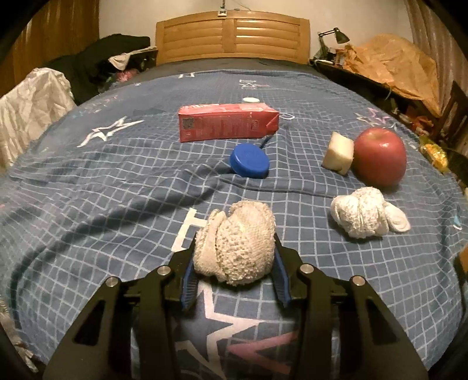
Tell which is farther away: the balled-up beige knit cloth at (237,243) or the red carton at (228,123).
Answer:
the red carton
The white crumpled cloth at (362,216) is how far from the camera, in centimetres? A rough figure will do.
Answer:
about 11 centimetres
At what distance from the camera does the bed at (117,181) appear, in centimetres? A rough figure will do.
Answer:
about 16 centimetres
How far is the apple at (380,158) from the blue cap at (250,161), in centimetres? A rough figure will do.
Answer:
about 14 centimetres
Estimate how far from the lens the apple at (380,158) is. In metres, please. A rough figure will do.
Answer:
about 0.15 metres
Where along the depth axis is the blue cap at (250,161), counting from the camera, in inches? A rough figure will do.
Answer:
about 7 inches
